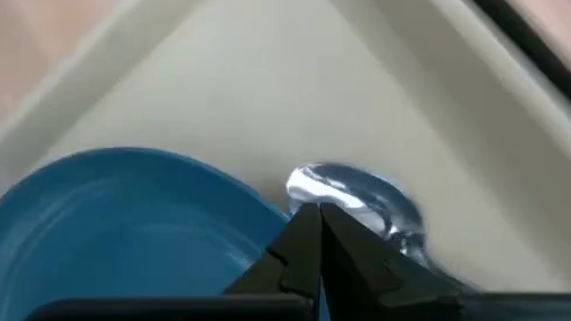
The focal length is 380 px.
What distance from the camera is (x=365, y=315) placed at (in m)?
0.064

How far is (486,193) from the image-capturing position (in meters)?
0.149

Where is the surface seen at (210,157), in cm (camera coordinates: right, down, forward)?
(-3.7, -0.2, 18.8)

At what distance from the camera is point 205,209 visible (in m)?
0.168

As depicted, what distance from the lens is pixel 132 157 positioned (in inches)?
6.66

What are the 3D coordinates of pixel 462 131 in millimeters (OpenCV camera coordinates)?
(71, -12, 150)

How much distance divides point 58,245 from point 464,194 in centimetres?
19.5

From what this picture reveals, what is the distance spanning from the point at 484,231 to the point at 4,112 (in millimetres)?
275

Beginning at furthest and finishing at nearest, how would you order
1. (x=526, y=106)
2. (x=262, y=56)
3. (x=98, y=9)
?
(x=98, y=9) > (x=262, y=56) > (x=526, y=106)

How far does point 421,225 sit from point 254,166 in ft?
0.259

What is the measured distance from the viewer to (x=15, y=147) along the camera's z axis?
8.64 inches

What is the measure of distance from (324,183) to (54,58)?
178mm

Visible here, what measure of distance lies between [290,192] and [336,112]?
41 mm

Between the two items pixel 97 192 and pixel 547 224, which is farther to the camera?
pixel 97 192

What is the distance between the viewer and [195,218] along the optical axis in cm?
17.2

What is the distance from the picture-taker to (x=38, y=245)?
0.192 m

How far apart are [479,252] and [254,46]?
0.134 metres

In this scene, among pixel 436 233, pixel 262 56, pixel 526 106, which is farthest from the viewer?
pixel 262 56

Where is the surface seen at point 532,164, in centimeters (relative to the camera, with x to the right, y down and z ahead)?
(9.5, 0.2, 14.3)

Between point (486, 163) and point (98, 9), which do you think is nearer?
point (486, 163)

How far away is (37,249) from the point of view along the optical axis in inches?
7.58

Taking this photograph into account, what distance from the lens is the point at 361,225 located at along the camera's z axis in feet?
0.286

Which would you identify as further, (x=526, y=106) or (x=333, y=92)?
(x=333, y=92)
